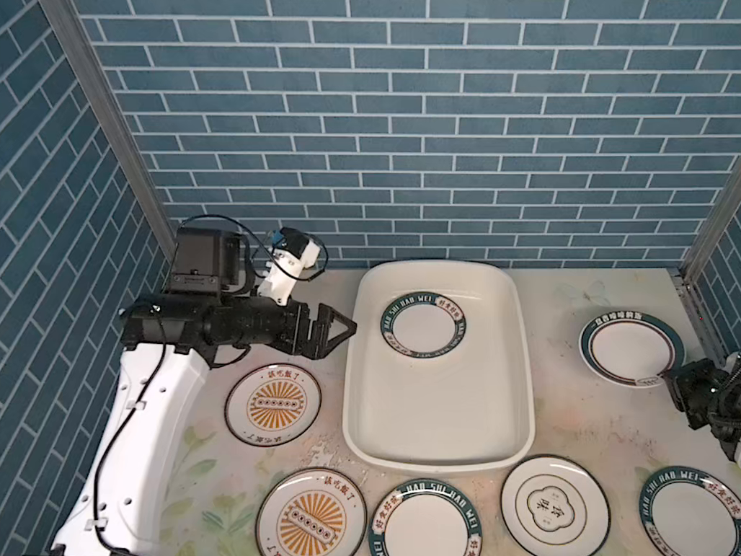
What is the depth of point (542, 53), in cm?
88.9
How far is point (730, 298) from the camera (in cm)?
113.3
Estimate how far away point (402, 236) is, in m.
1.199
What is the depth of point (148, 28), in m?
0.859
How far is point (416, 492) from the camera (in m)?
0.888
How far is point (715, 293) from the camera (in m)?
1.195
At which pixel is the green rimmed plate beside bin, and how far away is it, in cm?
(422, 324), 112.2 cm
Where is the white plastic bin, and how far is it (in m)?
(437, 379), 1.044 m
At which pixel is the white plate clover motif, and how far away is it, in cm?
(554, 509), 88.1 cm
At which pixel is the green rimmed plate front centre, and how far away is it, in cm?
(425, 537), 84.8 cm
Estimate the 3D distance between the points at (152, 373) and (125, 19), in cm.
69.5
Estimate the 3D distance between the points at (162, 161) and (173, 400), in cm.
77.0
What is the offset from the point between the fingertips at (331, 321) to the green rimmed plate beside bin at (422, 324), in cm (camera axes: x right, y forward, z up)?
12.7, 39.0, -0.9
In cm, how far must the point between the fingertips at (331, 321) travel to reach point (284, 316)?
10.2
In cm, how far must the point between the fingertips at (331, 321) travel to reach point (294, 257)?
12.3
